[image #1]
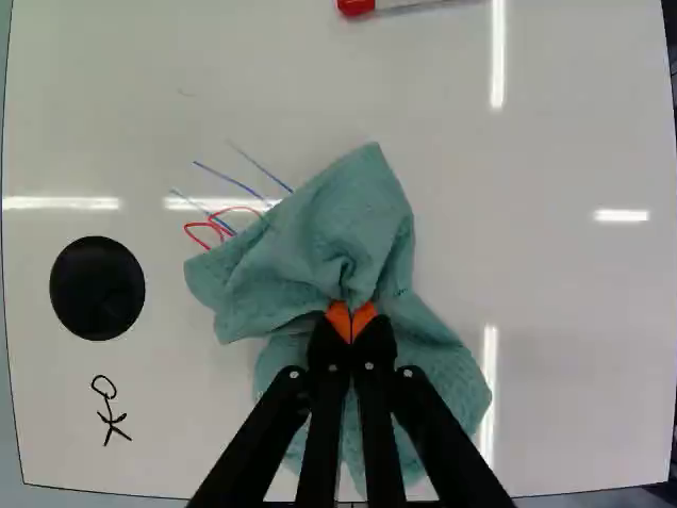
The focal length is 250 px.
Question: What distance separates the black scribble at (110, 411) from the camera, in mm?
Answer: 225 millimeters

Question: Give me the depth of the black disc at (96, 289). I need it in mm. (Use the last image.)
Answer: 224 millimeters

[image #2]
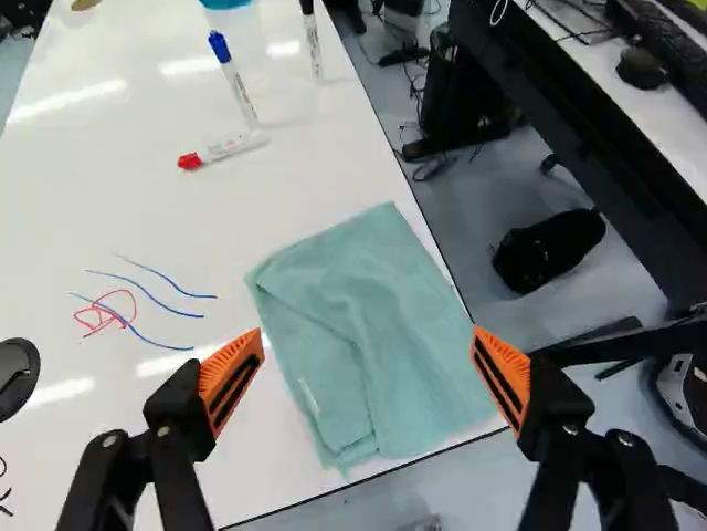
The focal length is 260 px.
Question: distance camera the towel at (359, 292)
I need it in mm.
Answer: 272 millimeters

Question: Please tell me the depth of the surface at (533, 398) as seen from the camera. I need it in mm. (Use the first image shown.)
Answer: 202 millimeters

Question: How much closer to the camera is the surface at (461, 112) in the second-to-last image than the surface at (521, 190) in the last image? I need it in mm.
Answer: 1121 millimeters

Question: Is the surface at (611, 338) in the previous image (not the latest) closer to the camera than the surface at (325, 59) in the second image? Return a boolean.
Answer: true

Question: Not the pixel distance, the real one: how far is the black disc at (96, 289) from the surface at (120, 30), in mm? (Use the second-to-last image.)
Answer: 226 millimeters

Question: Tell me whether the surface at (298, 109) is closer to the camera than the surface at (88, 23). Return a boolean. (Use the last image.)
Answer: true

